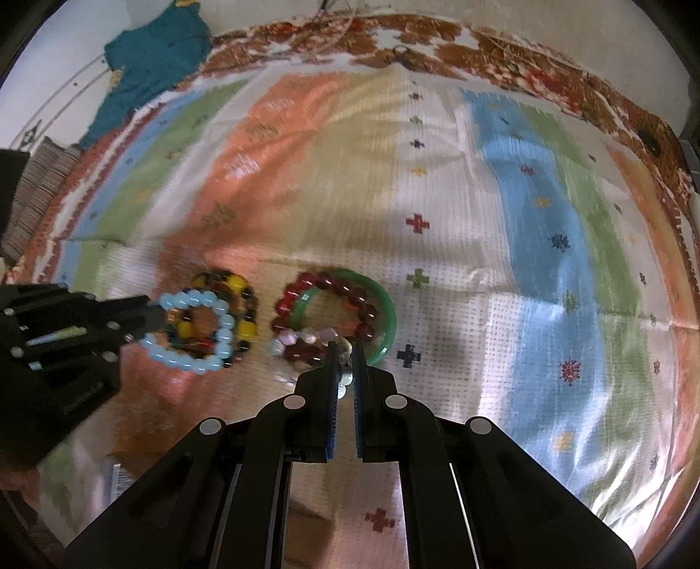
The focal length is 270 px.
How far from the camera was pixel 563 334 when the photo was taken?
6.47 inches

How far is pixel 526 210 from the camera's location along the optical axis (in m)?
0.217

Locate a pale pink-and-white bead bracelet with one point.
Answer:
(306,337)

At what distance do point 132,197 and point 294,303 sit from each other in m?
0.293

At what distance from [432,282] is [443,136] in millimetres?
197

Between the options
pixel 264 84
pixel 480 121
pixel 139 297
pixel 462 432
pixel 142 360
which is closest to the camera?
pixel 462 432

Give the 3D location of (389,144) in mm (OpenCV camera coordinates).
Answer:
(43, -153, 259)

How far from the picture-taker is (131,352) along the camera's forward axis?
0.569 ft

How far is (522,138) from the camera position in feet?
0.888

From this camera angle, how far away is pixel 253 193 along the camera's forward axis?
242 mm

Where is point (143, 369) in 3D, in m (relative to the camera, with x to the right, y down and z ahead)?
(-0.173, 0.069, 0.169)

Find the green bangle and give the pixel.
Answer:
(387, 306)

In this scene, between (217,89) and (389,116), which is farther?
(217,89)

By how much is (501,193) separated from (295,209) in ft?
0.653

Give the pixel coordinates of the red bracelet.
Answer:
(328, 280)

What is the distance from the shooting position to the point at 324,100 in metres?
0.310

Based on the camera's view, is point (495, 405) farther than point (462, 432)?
Yes

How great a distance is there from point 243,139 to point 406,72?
0.302 meters

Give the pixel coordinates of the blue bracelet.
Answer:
[175, 300]

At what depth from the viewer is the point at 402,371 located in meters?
0.169

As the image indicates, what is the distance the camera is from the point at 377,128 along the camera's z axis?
0.899 feet
